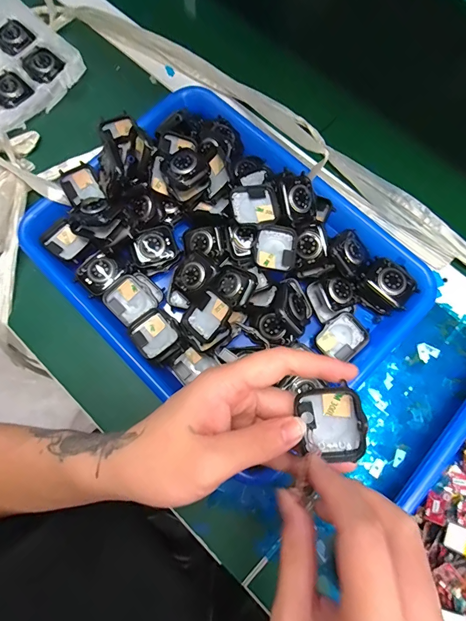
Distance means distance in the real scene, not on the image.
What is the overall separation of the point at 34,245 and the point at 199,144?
186 mm

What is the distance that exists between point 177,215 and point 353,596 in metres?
0.310

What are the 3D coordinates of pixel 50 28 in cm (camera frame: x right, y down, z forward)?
(-21.7, -33.5, 42.4)

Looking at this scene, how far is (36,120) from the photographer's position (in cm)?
40.2

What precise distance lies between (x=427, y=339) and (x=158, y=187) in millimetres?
290

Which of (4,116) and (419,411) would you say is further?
(4,116)

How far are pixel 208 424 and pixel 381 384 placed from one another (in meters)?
0.194

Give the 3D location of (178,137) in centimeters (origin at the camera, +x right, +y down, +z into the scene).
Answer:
(-5.3, -16.6, 34.3)

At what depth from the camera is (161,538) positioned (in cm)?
34.9

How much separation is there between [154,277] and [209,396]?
0.592 ft

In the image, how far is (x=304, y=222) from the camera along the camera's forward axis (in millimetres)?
330

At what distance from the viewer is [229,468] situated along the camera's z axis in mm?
189

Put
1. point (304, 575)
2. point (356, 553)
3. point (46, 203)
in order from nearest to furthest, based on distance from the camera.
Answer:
point (356, 553) < point (304, 575) < point (46, 203)

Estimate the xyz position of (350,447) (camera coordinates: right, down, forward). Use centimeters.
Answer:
(7.0, 8.1, 21.1)

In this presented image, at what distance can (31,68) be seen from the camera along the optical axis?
0.399 metres

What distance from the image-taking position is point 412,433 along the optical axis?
313 millimetres

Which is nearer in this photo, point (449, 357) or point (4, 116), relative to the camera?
point (449, 357)

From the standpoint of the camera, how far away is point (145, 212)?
34.5 centimetres

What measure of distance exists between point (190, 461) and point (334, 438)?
0.087 m

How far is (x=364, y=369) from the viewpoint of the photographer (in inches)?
11.95

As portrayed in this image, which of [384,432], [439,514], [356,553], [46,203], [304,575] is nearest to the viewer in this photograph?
[356,553]

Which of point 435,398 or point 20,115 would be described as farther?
point 20,115

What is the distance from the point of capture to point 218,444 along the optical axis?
0.192m
